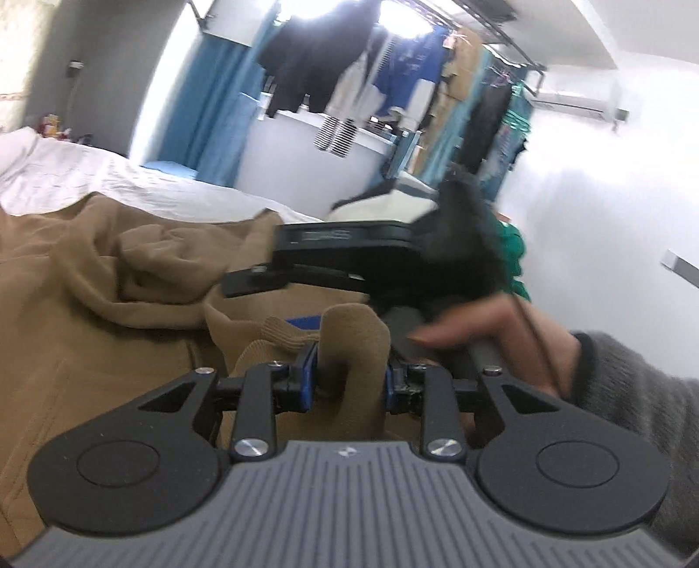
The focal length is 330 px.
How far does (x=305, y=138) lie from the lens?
2.306m

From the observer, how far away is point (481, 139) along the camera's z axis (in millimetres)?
1831

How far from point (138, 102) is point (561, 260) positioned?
103.24 inches

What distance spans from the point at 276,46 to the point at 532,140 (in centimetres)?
209.2

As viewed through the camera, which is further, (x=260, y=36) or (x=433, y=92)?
(x=260, y=36)

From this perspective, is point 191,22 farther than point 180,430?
Yes

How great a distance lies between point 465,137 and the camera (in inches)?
77.96

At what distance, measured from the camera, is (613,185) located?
5.091ft

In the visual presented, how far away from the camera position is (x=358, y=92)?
173.1 cm

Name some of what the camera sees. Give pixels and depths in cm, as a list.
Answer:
- tan sweatshirt [109,280]: 27.0 cm
- white bed [131,184]: 64.6 cm

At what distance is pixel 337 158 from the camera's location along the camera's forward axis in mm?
2473

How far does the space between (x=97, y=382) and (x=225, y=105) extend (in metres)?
2.258

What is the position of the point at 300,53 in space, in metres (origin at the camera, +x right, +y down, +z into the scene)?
(-0.235, -1.059, 1.285)

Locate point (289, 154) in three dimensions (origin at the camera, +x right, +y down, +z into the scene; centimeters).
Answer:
(-45.1, -91.3, 232.4)

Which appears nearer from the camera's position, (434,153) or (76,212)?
(76,212)

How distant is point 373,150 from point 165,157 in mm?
1610

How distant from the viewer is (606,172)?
63.29 inches

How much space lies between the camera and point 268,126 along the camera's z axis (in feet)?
7.120
